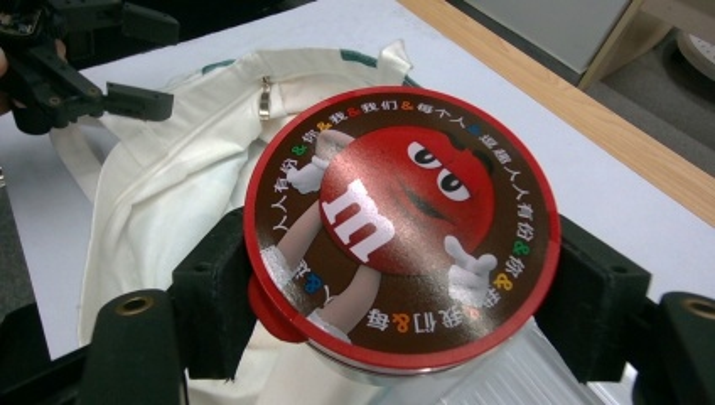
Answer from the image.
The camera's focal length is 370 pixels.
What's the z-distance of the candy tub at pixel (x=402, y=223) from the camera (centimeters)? I'd say 7.9 cm.
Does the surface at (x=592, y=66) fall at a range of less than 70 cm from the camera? no
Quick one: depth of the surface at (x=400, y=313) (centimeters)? Somewhere near 6.9 cm.
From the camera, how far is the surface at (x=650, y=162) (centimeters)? Somewhere near 39.6 cm.
